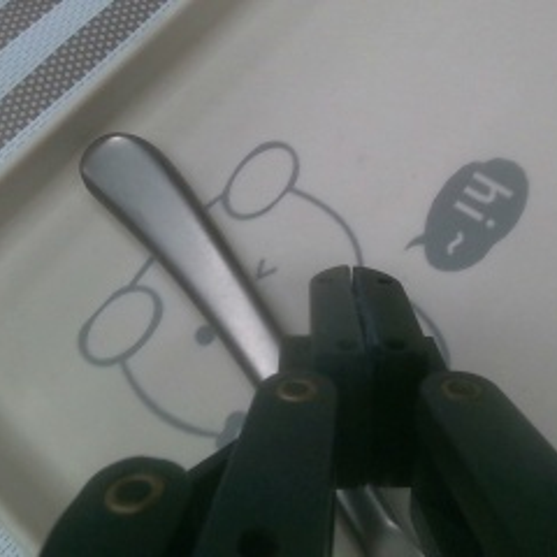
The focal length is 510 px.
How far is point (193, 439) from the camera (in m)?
0.110
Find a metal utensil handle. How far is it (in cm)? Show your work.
Pixel: (182, 249)
Opposite edges: (170, 270), (218, 229)
Size in the image = √((218 − 170)² + (270 − 229)²) = 63 px
True size ≈ 1.4 cm
Depth = focal length × true size / size in the image = 510 × 1.4 / 63 = 11.3 cm
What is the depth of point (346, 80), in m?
0.127
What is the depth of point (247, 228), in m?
0.120
